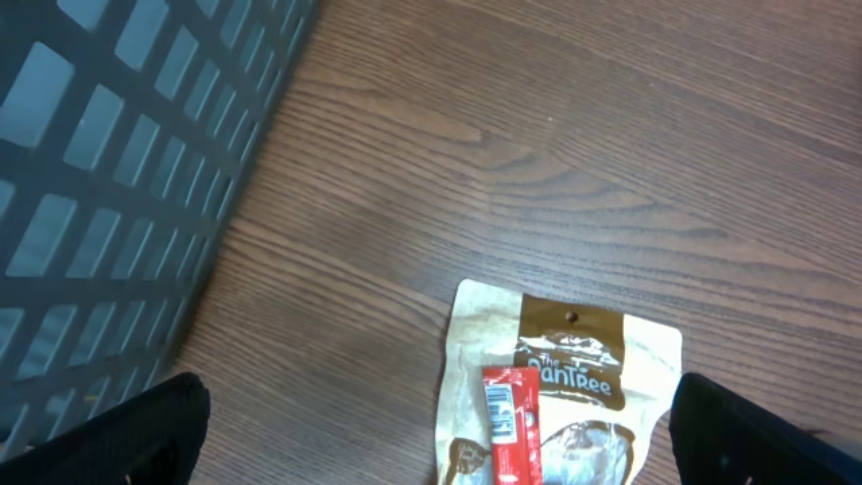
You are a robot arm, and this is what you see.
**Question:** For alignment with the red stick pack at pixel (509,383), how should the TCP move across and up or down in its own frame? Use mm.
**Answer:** Right by 46 millimetres, down by 117 millimetres

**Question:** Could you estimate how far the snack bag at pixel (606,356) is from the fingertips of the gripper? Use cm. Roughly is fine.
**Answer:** Around 22 centimetres

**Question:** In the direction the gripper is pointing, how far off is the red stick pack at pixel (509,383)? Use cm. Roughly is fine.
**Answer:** Around 13 centimetres

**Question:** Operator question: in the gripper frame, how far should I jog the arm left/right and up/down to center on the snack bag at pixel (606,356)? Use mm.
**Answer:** Right by 111 millimetres, down by 114 millimetres

